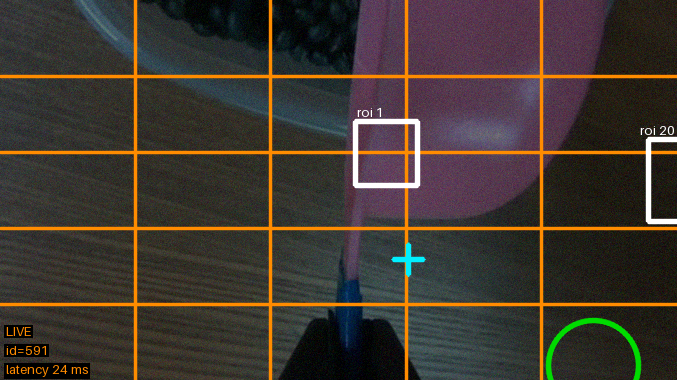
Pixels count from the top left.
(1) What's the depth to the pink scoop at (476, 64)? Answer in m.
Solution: 0.084
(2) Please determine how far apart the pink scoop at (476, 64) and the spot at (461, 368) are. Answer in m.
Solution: 0.270
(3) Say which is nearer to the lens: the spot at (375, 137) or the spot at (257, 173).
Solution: spot at (375, 137)
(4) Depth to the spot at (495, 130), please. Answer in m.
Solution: 0.088
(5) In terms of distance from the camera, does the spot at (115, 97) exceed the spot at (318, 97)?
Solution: Yes.
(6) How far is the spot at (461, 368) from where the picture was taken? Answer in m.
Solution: 0.311
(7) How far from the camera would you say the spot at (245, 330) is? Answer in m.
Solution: 0.268
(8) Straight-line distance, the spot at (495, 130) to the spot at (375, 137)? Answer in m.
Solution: 0.023
